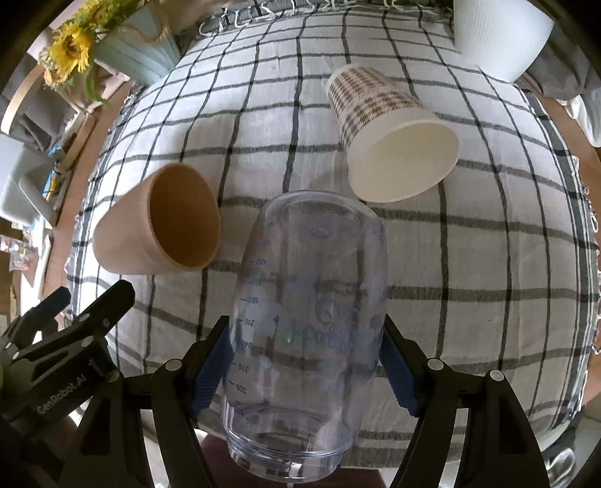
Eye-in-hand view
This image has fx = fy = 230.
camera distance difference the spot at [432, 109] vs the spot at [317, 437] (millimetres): 83
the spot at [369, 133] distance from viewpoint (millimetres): 99
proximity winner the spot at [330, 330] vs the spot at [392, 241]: spot at [330, 330]
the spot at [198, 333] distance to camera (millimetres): 159
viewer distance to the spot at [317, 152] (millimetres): 166
